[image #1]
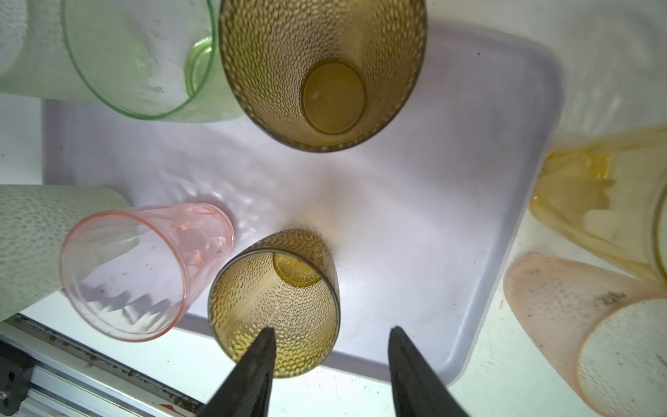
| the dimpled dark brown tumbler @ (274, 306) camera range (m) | 0.176 |
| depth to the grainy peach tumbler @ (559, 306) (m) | 0.142 |
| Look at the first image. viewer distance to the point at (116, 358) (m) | 0.240 |
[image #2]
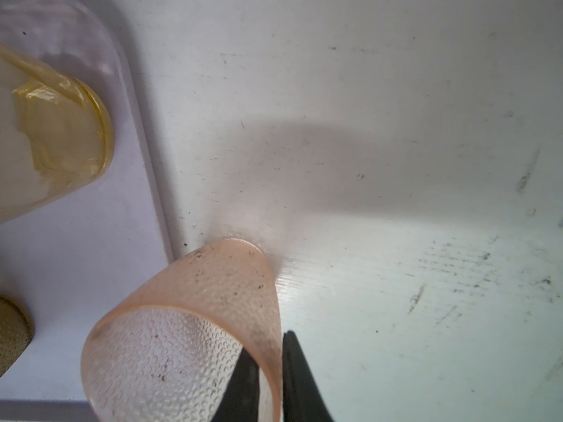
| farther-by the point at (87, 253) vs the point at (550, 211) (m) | 0.022 |
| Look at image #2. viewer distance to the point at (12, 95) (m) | 0.080 |
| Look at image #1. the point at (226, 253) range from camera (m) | 0.186 |
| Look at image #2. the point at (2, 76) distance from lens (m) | 0.078 |
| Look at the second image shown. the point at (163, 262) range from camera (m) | 0.151 |
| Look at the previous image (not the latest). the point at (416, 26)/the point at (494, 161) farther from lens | point at (494, 161) |
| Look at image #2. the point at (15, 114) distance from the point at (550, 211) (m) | 0.246 |
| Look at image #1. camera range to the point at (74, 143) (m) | 0.194 |
